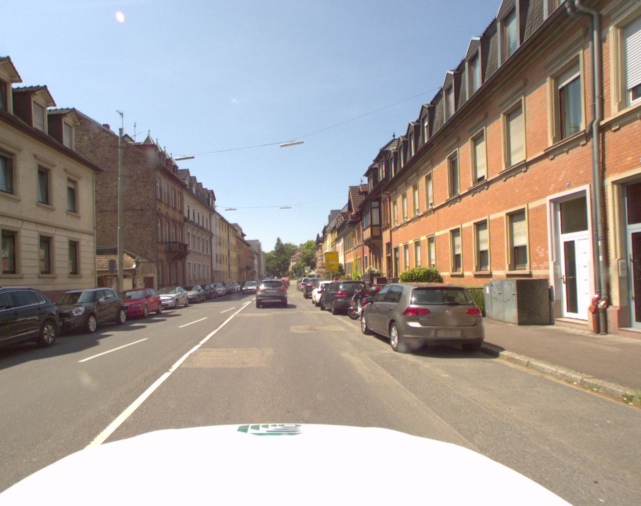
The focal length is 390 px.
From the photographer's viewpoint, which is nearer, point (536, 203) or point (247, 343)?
point (247, 343)

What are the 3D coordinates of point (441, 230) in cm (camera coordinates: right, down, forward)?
(557, -102, 2011)

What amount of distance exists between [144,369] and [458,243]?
15060 millimetres

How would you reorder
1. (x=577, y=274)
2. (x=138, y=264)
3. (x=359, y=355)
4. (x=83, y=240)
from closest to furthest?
1. (x=359, y=355)
2. (x=577, y=274)
3. (x=83, y=240)
4. (x=138, y=264)

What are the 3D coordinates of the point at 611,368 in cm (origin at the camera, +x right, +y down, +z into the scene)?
(439, 179, 671)

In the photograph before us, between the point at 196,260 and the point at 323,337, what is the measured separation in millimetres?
37460

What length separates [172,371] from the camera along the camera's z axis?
6550mm

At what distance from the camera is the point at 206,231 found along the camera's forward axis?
168 ft

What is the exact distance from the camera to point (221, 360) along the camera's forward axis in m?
7.54

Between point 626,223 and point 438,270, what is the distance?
36.3ft

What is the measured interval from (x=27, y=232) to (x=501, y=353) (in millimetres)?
17980

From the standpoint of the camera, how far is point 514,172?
1356 centimetres

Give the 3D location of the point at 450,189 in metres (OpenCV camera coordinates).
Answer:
(5.62, -2.75, 18.97)

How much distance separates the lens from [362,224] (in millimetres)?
41961

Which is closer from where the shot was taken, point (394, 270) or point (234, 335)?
point (234, 335)

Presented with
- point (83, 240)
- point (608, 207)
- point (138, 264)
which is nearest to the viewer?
point (608, 207)

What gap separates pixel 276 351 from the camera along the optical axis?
8.46 metres

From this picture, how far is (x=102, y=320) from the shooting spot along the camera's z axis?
1308 cm

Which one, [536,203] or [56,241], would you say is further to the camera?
[56,241]

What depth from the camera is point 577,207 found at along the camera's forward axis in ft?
38.5

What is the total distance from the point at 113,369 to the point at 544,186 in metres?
11.9

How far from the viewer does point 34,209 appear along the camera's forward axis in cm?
1597

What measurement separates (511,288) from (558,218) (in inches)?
84.9
